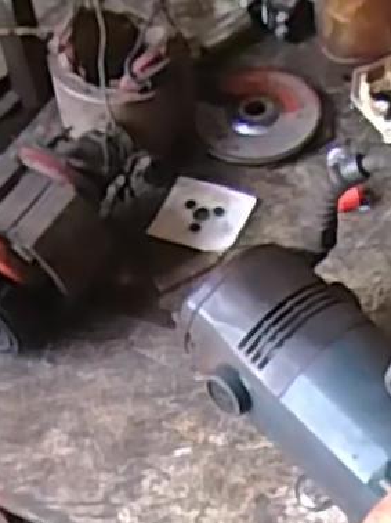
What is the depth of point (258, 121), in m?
0.695
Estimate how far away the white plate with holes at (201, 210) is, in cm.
65.0
